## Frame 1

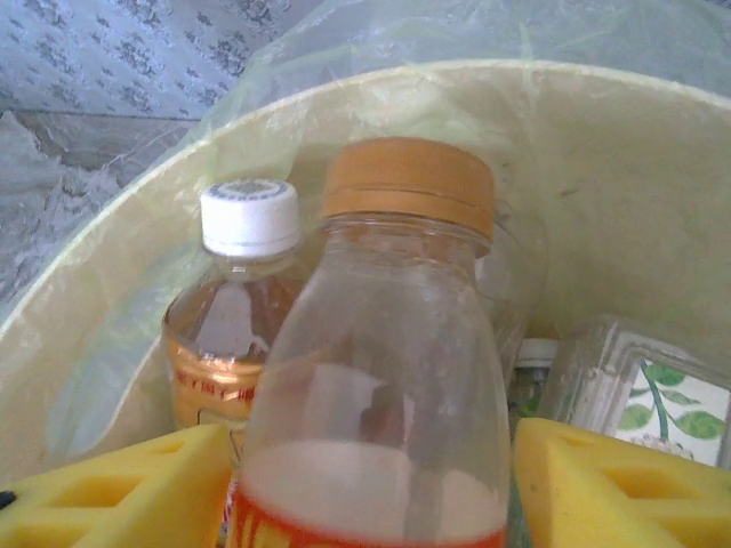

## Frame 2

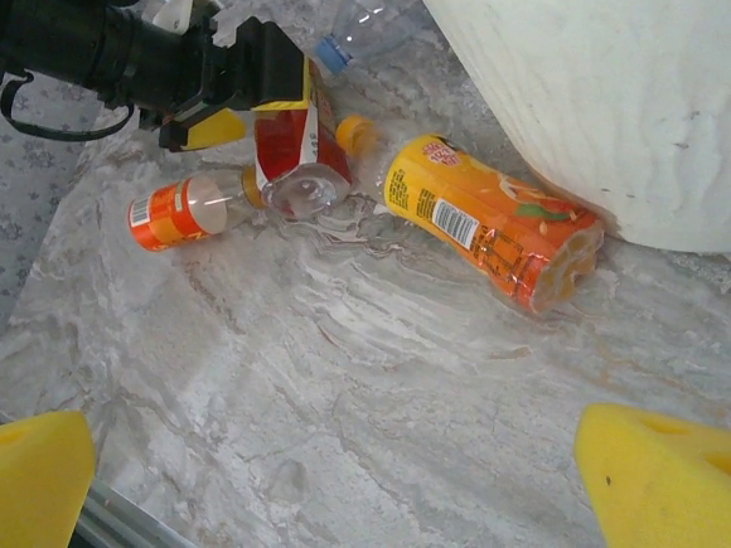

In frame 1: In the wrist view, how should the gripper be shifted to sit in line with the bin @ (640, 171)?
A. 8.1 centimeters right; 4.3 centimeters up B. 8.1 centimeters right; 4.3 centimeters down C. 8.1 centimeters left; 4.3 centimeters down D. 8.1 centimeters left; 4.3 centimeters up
A

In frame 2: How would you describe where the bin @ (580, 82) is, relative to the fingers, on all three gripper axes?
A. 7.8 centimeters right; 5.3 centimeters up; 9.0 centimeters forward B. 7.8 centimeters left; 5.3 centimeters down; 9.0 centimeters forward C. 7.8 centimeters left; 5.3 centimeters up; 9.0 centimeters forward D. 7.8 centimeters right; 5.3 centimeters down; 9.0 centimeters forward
A

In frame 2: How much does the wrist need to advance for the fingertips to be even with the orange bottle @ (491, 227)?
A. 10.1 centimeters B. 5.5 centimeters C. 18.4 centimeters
C

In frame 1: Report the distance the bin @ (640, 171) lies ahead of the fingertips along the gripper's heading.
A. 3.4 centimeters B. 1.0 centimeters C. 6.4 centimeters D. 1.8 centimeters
C

